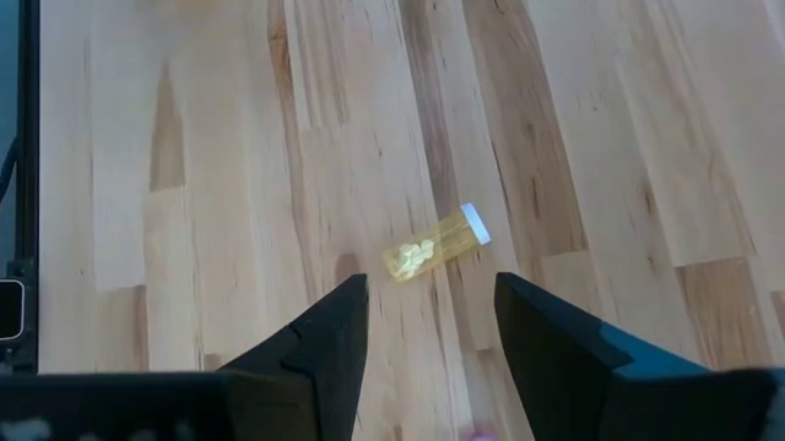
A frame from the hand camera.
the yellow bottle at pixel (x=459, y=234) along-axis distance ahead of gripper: 136 mm
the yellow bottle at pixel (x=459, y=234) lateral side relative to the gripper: Right
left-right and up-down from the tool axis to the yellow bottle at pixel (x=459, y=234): Right 26 mm and down 41 mm
